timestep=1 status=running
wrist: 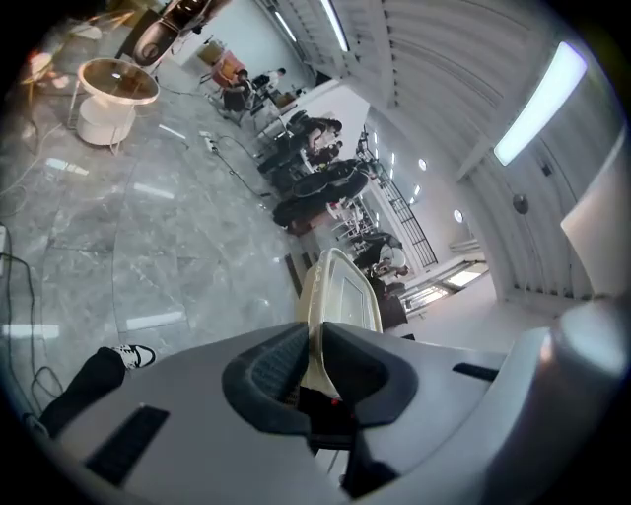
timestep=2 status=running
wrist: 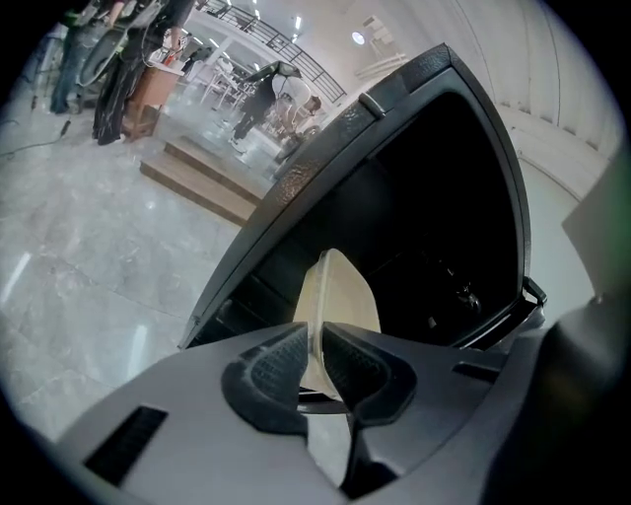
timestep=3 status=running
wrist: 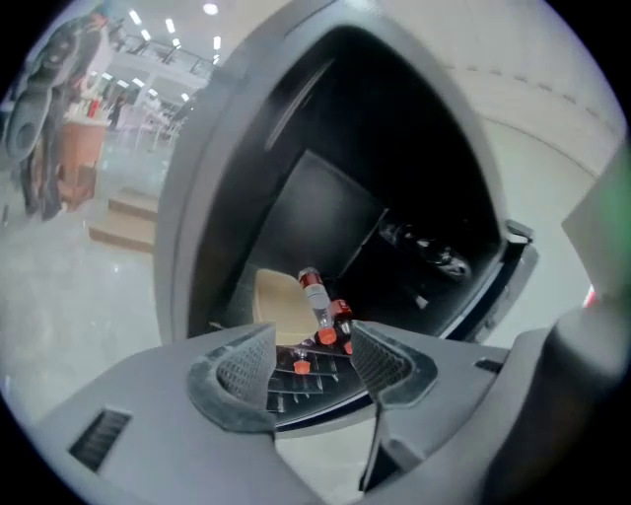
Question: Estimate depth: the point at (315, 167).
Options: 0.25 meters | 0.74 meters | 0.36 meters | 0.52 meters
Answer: 0.36 meters

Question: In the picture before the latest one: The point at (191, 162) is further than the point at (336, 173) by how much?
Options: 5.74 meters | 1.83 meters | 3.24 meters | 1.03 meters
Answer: 1.03 meters

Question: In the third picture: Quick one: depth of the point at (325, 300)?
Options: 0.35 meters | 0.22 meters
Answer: 0.35 meters

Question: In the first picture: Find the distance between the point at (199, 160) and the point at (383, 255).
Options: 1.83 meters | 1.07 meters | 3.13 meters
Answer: 3.13 meters

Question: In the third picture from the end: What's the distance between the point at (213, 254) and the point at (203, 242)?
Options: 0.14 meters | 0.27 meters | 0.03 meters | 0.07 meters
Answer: 0.14 meters

